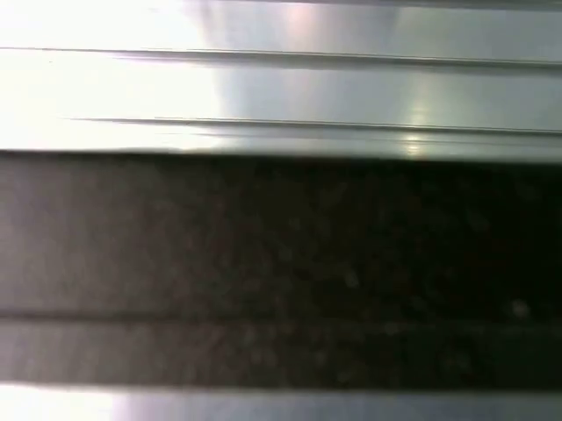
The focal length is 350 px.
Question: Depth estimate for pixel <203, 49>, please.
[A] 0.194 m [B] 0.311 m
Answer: [A]

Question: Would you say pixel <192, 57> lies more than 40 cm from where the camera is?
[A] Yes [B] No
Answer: [B]

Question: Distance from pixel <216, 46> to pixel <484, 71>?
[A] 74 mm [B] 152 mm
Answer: [B]

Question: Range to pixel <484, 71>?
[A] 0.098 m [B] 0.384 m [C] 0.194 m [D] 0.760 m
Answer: [C]

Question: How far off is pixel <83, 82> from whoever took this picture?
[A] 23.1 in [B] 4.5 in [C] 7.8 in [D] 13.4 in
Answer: [C]

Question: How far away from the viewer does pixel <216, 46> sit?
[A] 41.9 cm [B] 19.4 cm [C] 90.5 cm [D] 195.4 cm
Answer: [B]

